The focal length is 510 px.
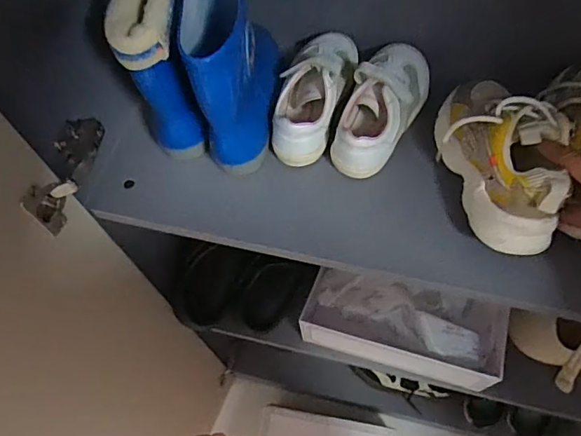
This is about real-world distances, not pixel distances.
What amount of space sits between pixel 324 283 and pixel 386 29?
386 millimetres

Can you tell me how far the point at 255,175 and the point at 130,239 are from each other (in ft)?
0.899

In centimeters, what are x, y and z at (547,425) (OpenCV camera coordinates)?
(55.1, 44.7, 107.6)

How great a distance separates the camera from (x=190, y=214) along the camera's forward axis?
54.3 cm

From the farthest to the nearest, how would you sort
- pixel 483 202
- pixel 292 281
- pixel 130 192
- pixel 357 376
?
pixel 357 376 → pixel 292 281 → pixel 130 192 → pixel 483 202

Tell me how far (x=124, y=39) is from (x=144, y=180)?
0.191 meters

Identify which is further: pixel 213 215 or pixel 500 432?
pixel 500 432

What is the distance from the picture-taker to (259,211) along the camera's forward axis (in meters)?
0.548

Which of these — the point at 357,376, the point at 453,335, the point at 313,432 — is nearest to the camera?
the point at 453,335

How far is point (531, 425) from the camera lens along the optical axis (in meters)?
1.088

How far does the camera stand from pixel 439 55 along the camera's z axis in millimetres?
719

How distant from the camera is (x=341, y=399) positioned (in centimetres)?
123.9

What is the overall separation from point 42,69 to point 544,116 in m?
0.425

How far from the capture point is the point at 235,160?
0.490 meters

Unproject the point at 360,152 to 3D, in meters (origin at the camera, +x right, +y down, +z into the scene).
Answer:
(0.065, -0.061, 0.467)

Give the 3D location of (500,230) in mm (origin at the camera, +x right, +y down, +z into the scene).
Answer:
(178, 11, 425)

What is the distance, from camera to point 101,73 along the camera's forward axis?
1.624 feet

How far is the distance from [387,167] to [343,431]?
0.777 metres

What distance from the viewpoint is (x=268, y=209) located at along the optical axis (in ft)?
1.794

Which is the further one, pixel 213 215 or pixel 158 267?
pixel 158 267

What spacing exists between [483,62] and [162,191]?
1.553ft

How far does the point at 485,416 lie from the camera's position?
112.6cm

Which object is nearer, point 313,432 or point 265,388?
point 313,432
